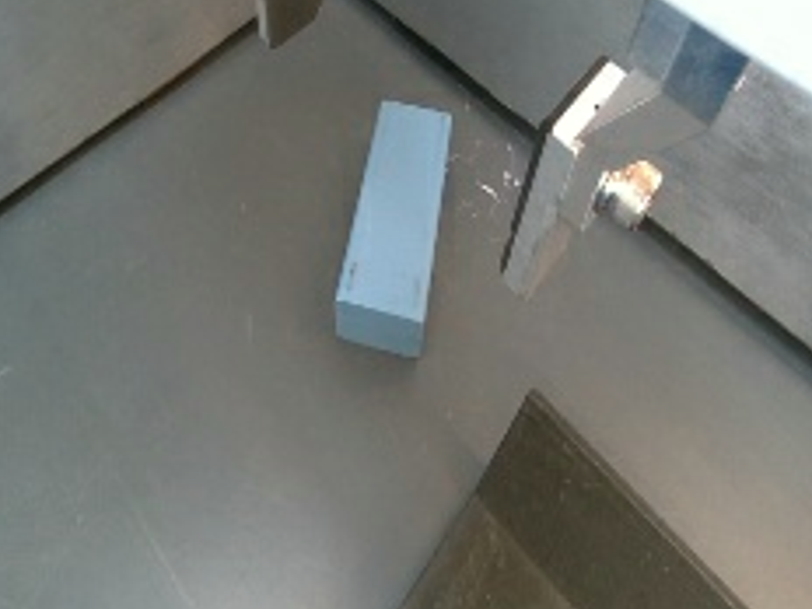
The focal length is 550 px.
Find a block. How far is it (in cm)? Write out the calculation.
Pixel: (390, 225)
Edge pixels: (353, 222), (436, 234)
Size in pixels = √((436 - 353)² + (234 - 222)²) = 84 px
Real size ≈ 3.9 cm
Distance from the camera = focal length × real size / size in pixels = 550 × 3.9 / 84 = 25.5 cm
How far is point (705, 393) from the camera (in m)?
0.249
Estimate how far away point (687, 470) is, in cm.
23.3
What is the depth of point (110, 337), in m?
0.261
